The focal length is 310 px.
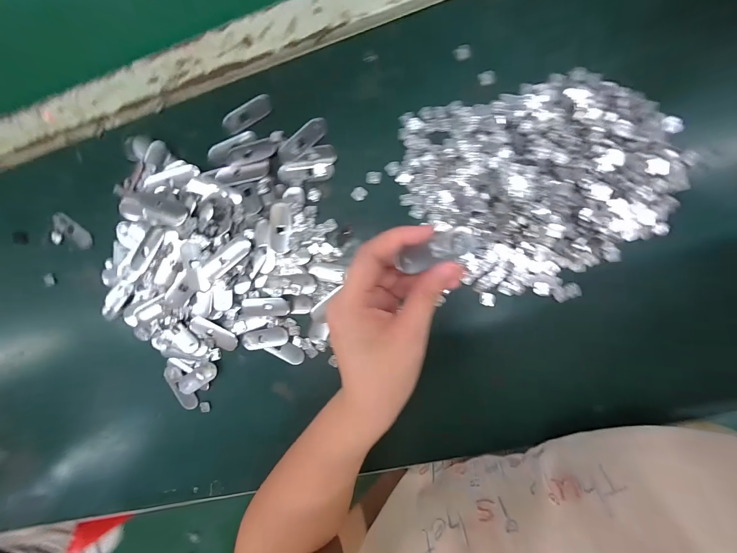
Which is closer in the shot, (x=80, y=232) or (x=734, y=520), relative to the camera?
(x=734, y=520)

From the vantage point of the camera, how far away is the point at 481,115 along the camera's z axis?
266 mm

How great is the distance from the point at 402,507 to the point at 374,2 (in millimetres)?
436

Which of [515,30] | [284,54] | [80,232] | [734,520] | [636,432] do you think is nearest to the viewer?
[734,520]

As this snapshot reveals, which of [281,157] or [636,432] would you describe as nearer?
[636,432]

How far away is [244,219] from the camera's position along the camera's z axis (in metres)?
0.301

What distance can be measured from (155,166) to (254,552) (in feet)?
1.168

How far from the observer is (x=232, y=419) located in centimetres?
33.6

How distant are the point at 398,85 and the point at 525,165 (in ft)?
0.430

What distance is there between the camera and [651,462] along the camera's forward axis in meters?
0.199

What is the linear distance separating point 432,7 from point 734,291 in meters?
0.373

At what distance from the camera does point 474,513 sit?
8.83 inches

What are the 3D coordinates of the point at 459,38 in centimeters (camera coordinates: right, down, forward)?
(7.7, -20.3, 26.8)

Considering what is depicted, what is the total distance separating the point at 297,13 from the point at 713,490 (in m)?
0.443

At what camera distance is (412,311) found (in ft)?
0.641

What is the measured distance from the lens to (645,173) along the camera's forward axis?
248mm

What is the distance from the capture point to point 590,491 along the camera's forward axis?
208mm

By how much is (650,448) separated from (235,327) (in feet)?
1.124

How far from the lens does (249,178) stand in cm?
29.8

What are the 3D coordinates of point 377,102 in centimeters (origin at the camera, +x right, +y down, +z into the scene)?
(0.8, -15.5, 28.0)

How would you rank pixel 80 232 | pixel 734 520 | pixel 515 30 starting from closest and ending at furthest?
pixel 734 520 → pixel 515 30 → pixel 80 232

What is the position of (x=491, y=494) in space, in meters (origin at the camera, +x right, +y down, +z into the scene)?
(0.092, 0.163, 0.235)
